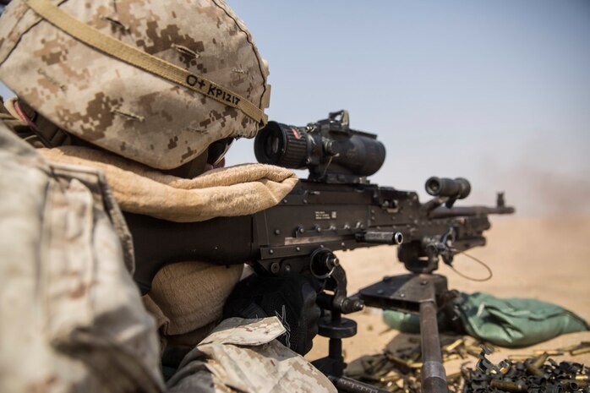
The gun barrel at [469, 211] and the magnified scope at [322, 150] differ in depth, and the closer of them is the magnified scope.
